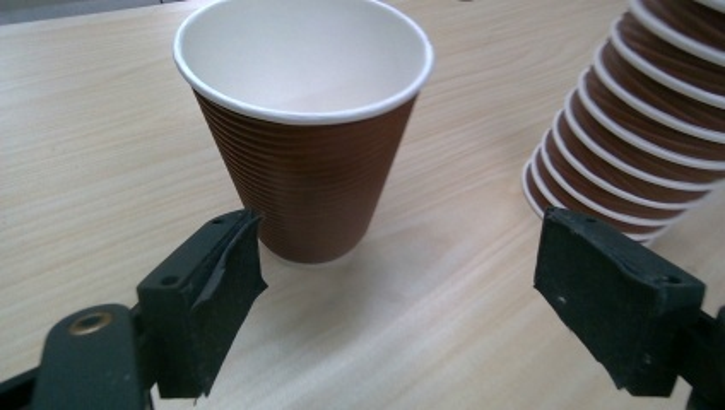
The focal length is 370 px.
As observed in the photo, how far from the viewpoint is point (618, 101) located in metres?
0.176

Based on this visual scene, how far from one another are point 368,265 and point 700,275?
20.2cm

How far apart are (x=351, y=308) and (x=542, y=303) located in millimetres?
104

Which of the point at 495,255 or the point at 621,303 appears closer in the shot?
the point at 621,303

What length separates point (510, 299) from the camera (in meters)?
0.200

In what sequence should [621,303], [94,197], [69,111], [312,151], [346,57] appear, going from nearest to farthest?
[621,303]
[312,151]
[346,57]
[94,197]
[69,111]

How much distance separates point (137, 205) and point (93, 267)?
0.135 ft

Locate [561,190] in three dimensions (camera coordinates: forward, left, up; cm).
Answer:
(21.7, -11.7, 0.9)

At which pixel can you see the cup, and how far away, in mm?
(306, 128), 114 mm

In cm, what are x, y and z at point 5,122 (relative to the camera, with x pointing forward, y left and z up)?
(24.2, 23.4, 5.5)

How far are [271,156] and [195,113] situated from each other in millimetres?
174

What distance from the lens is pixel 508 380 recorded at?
173mm

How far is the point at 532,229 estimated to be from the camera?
9.13 inches

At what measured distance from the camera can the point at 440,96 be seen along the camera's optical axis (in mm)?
313

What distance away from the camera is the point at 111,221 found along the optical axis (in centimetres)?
20.4

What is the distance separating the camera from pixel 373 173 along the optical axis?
0.487ft

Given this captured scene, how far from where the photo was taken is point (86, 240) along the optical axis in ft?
0.640

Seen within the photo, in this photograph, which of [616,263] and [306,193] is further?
[306,193]
